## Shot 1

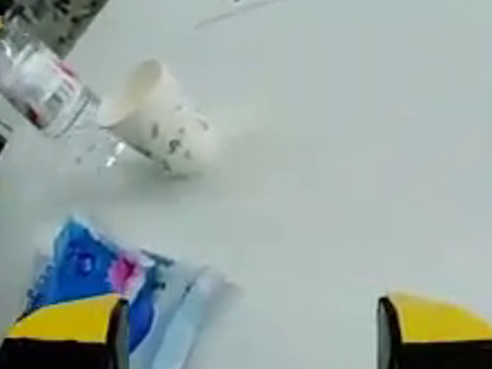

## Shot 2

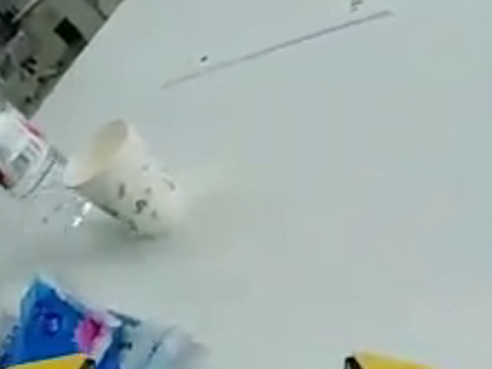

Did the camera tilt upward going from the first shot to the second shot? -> Yes.
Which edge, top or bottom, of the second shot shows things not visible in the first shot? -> Top.
